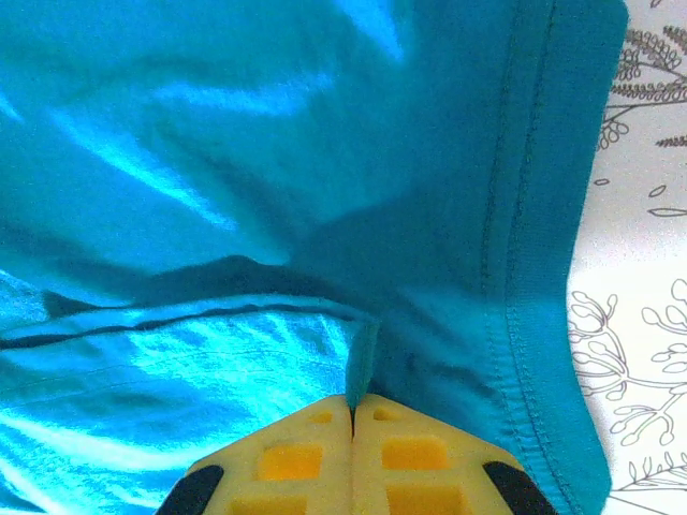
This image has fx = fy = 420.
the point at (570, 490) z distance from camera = 0.126 m
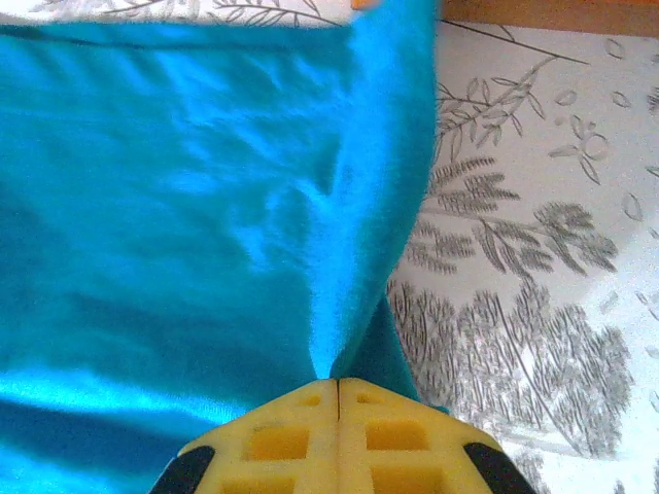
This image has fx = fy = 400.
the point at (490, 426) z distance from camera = 0.133 m
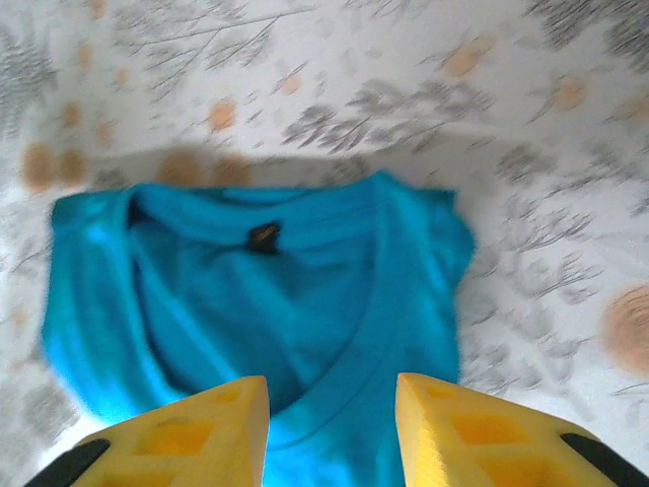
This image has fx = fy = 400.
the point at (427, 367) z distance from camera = 0.151 m
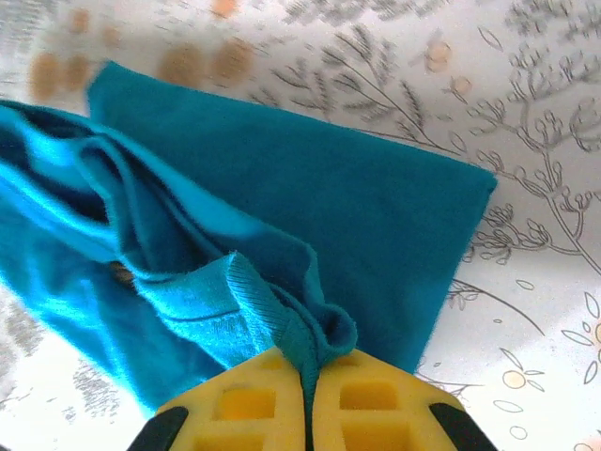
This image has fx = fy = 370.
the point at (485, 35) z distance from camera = 0.164 m
